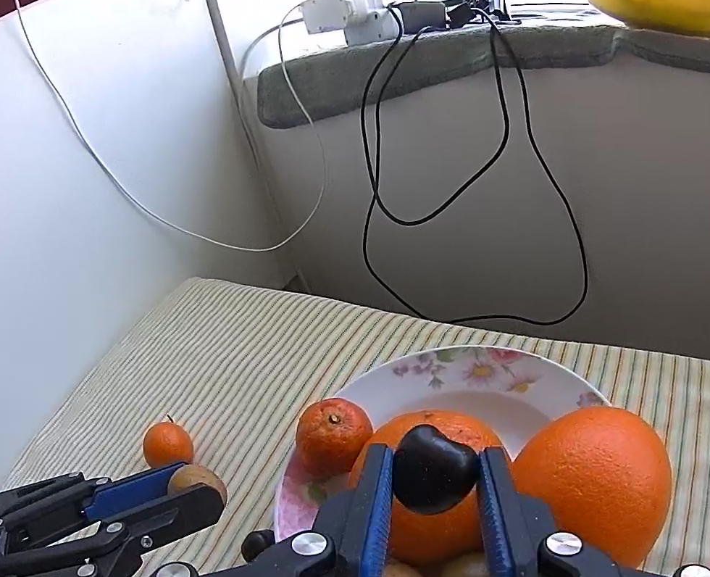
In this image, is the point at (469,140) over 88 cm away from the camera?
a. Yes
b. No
b
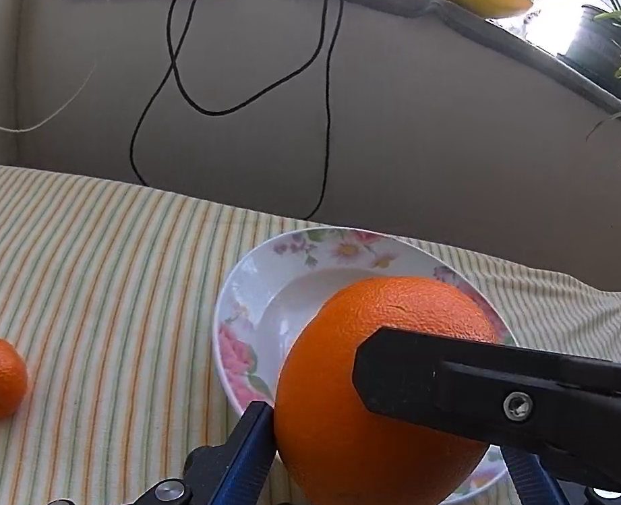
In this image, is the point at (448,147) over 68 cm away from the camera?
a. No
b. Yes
a
